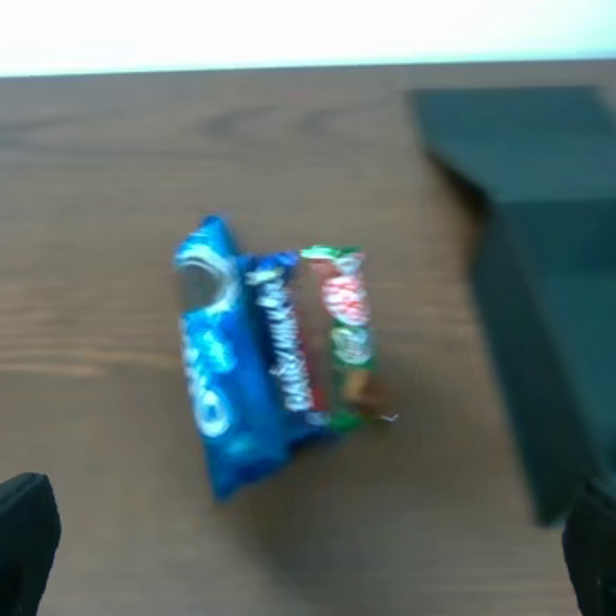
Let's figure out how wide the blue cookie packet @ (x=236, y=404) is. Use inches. 1.7 inches
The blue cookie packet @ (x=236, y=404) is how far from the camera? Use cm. 29.8 centimetres
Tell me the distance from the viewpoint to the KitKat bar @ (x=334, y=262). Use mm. 391 millimetres
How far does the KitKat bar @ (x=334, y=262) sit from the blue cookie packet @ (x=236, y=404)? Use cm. 13.7 centimetres
